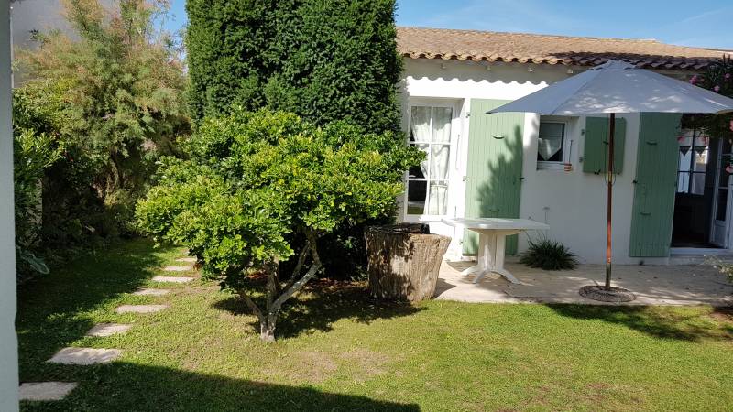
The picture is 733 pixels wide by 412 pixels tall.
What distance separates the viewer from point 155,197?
3988mm

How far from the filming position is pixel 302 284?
4.65m

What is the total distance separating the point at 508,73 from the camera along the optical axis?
823 centimetres

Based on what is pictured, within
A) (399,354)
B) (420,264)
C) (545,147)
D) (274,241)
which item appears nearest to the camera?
(274,241)

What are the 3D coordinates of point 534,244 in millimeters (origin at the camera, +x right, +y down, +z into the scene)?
(2718, 629, 8250)

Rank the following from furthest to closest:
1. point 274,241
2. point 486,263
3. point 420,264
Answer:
1. point 486,263
2. point 420,264
3. point 274,241

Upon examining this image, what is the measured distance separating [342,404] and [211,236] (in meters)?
1.49

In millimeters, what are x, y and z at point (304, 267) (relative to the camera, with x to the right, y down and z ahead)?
(-816, 816, 6734)

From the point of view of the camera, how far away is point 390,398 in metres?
3.63

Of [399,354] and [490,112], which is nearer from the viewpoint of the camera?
[399,354]

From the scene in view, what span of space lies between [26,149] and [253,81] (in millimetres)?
2487

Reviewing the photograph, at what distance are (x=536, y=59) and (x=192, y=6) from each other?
5069 millimetres

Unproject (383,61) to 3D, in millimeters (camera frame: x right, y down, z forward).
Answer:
(210, -1785, 6312)

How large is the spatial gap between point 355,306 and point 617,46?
7.81m

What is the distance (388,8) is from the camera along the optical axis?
6.15 meters

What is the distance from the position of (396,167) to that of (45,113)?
4.85m

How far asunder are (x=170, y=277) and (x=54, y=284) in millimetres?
1332

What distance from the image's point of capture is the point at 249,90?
6.16 meters

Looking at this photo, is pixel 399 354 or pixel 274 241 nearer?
pixel 274 241

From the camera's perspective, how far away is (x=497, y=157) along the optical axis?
26.9ft

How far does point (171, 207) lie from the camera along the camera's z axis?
381cm

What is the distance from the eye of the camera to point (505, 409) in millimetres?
3514

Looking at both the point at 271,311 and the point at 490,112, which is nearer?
the point at 271,311
